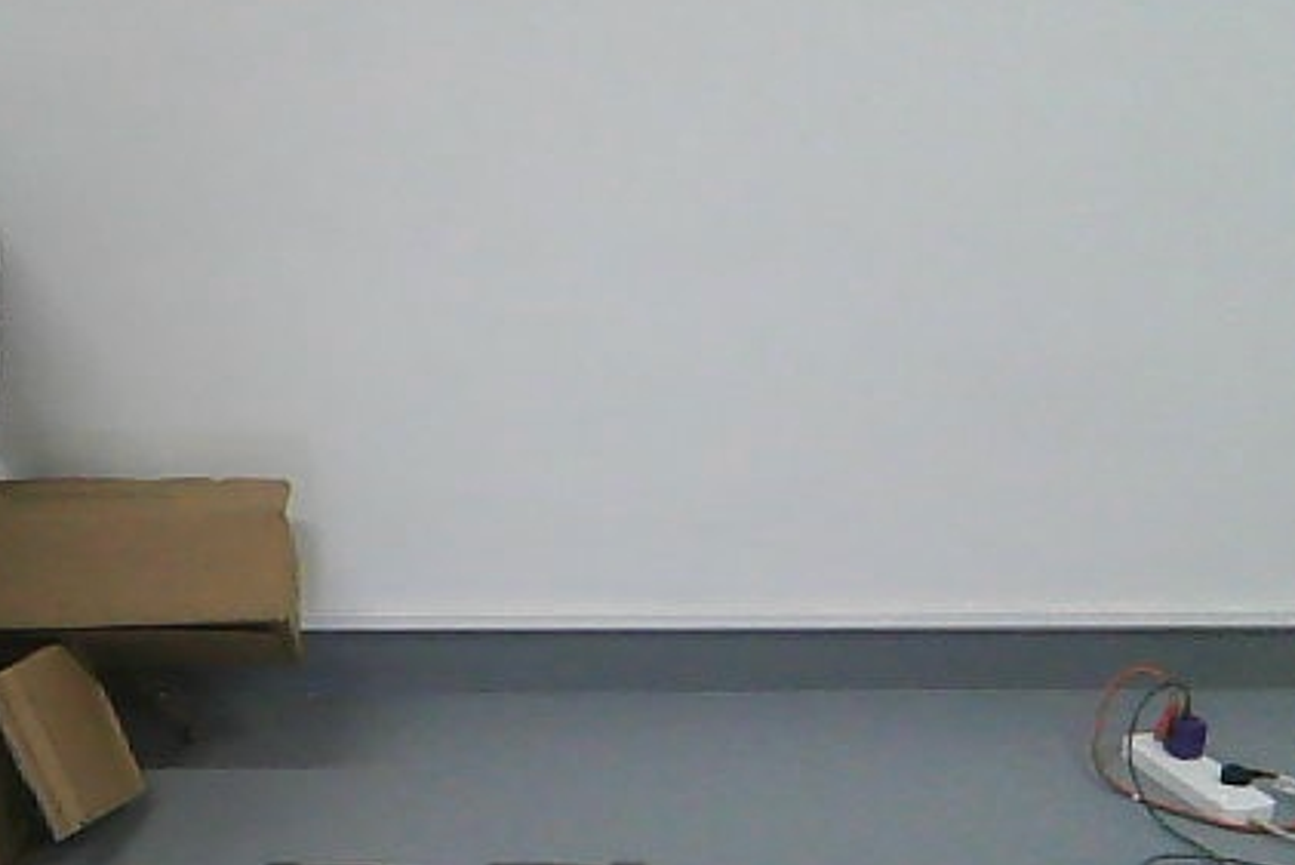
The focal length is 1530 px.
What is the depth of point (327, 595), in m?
2.226
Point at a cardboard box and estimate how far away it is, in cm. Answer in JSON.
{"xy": [143, 574], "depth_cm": 190.4}
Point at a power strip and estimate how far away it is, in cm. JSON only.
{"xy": [1188, 783], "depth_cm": 197.6}
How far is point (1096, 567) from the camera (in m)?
2.224
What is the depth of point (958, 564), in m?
2.219
